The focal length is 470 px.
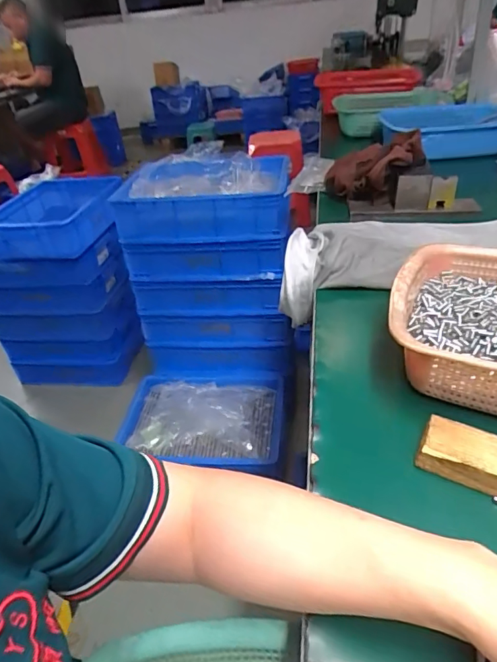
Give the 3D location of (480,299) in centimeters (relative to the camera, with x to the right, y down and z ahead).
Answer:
(23.1, -3.1, 46.4)

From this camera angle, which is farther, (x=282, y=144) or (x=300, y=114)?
(x=300, y=114)

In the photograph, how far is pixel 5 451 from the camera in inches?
9.40

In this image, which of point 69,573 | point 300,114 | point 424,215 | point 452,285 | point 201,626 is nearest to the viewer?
point 69,573

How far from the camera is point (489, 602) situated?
217 mm

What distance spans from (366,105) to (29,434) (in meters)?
1.091

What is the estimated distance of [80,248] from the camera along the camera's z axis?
1234mm

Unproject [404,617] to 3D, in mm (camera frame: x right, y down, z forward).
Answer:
(81, 149, 242)

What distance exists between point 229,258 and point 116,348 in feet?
2.116

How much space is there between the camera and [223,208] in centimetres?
96.6

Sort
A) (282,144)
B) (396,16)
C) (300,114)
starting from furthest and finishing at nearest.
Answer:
1. (300,114)
2. (282,144)
3. (396,16)

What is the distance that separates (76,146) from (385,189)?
2.380 metres

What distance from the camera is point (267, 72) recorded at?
2490 mm

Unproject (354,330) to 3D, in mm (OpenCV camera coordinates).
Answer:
(135, 0, 595)

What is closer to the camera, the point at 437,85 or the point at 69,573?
the point at 69,573

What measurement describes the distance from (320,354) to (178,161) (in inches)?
29.54

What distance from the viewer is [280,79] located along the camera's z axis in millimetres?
2437

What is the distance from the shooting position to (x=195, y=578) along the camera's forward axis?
0.312 m

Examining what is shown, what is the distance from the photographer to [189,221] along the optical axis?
3.260ft

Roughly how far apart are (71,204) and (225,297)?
2.089ft

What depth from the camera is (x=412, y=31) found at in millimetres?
2153

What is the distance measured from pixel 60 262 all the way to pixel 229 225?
0.506 meters

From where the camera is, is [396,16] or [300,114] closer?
[396,16]
